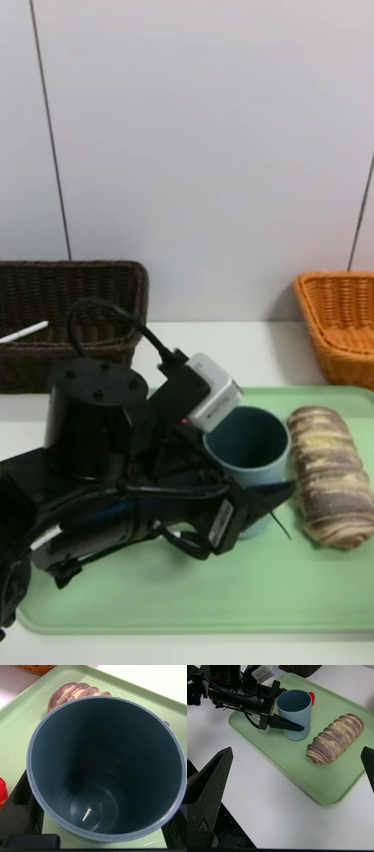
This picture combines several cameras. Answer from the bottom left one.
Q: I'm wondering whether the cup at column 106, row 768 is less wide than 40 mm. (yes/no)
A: no
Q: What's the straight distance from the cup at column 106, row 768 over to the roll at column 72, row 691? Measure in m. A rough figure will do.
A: 0.10 m
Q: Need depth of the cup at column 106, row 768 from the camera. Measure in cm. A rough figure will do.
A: 15 cm
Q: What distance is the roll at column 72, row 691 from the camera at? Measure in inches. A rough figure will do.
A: 7 in
